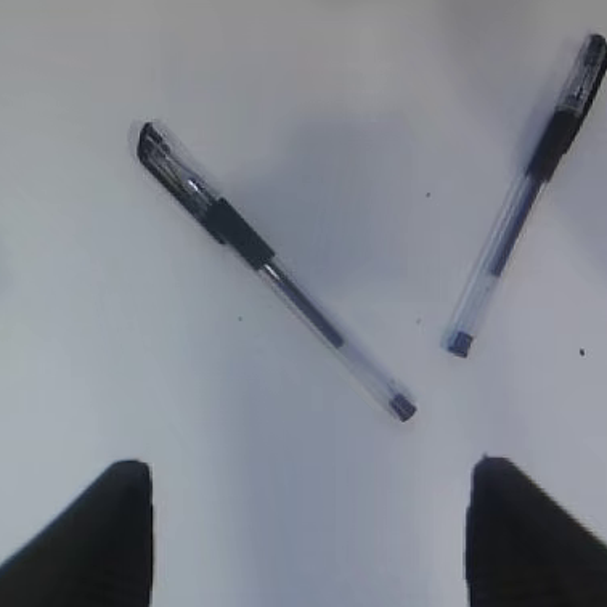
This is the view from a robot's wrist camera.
The hand-frame displacement from the fingertips to the pen @ (594,57) is 4.8 in to the right, 2.0 in up and 9.9 in forward.
